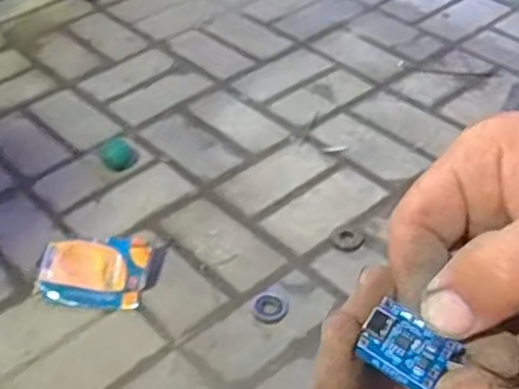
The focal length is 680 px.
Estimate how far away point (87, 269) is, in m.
0.898
